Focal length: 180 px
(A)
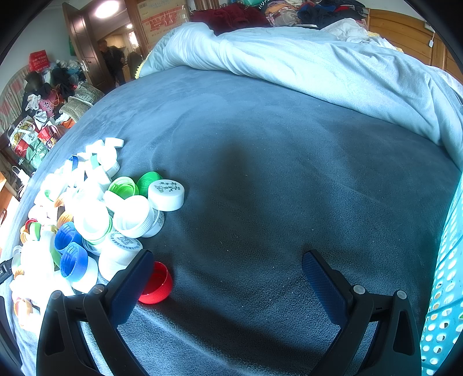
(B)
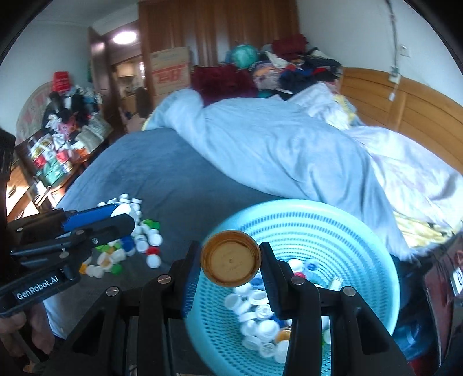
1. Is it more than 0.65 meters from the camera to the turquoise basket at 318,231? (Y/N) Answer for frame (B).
N
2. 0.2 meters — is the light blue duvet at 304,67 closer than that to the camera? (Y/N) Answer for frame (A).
N
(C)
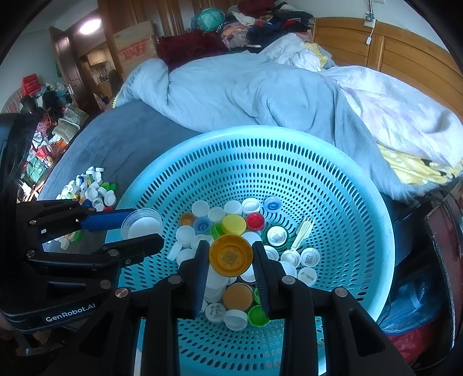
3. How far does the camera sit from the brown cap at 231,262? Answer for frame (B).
Approximately 0.108 meters
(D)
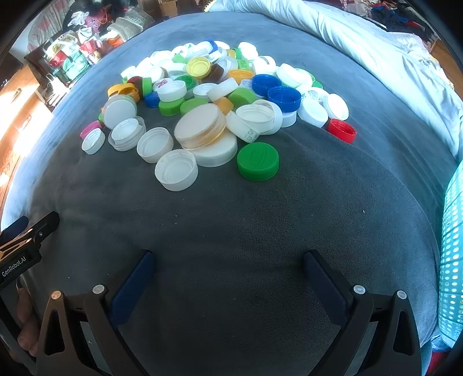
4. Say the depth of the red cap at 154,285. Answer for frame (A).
Approximately 0.094 meters
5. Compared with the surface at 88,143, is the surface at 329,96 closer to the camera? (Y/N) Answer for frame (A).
Y
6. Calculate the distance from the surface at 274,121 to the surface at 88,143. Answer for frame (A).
Approximately 0.402 meters
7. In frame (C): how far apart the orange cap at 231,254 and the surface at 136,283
Approximately 0.154 meters
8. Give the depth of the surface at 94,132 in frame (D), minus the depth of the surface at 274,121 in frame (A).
-0.062 meters
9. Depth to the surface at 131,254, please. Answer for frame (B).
Approximately 0.378 meters
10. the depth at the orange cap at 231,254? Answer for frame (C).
Approximately 0.111 meters
